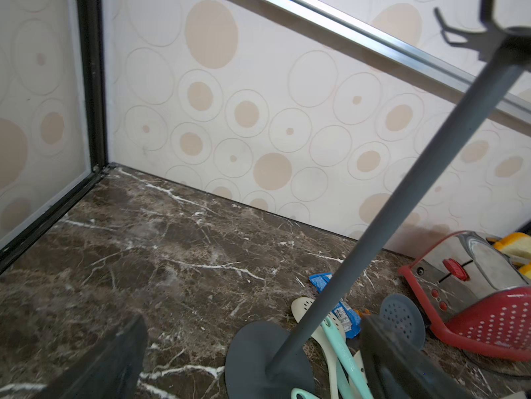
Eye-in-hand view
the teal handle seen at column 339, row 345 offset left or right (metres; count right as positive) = +0.124
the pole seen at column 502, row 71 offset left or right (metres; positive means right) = +0.150
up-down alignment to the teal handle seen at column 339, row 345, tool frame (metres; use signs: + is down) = +0.226
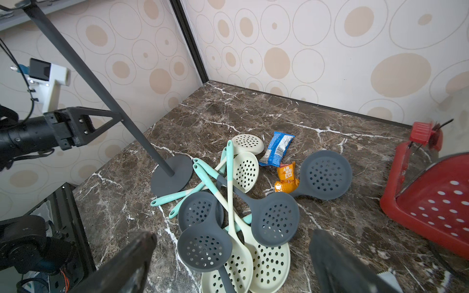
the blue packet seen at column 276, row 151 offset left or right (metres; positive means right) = +0.111
